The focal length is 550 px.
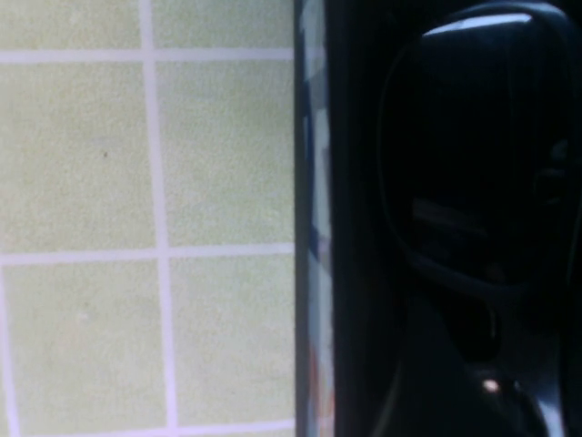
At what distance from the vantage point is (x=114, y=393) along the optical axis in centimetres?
14.0

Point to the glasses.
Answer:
[473, 164]

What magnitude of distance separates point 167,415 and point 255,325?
0.107 ft

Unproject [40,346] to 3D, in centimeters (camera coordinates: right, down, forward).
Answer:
(-6.0, 3.0, 13.7)

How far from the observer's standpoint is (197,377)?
0.466 ft

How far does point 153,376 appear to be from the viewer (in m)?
0.141

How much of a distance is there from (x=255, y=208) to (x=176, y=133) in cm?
2.6

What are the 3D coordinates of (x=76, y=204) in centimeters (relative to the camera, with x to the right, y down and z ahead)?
(-5.0, -0.5, 13.2)

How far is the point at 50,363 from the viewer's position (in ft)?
0.452

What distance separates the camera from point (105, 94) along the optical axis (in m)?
0.129

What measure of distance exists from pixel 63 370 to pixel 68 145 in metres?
0.056

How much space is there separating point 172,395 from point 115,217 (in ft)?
0.158

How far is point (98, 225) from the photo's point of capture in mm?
134

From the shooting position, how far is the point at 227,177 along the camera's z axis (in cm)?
13.5

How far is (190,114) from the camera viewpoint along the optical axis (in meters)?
0.131
